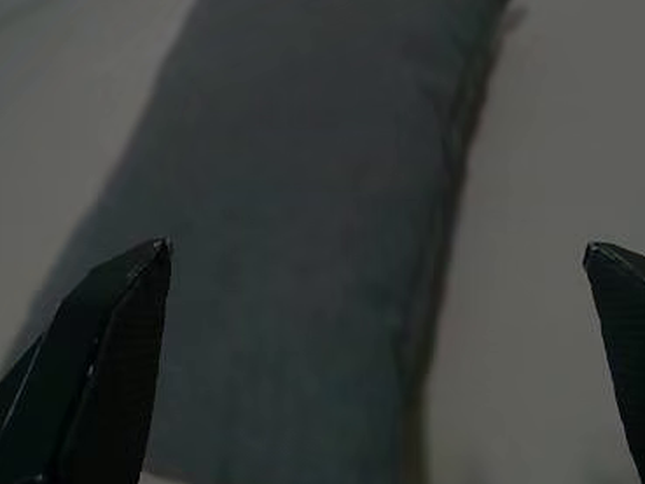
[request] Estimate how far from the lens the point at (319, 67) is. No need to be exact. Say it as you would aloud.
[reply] Forty-three centimetres
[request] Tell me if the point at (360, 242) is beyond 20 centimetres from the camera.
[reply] Yep
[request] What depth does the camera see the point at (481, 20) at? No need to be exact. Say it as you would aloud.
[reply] Forty-six centimetres
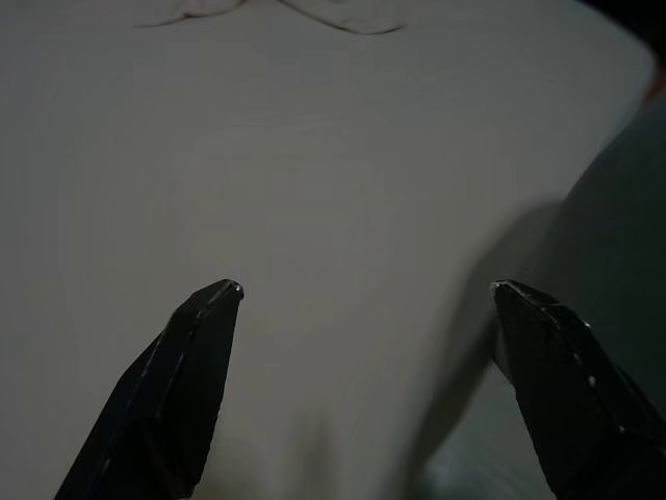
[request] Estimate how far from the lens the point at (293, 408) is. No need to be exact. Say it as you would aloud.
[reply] Twenty-six centimetres
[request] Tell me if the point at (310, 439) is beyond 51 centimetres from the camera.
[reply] Nope
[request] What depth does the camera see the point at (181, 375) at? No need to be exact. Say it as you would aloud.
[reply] Eight centimetres
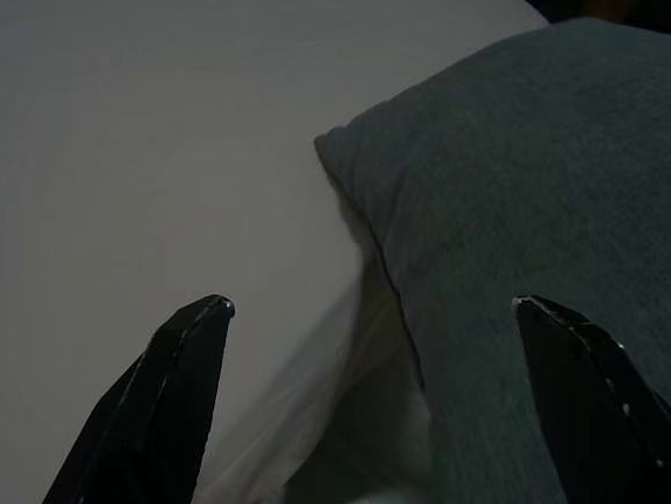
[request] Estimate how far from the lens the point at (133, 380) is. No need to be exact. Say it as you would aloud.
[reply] Eight centimetres
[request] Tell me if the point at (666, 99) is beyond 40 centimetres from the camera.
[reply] Nope
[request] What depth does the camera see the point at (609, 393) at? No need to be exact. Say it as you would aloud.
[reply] Seven centimetres
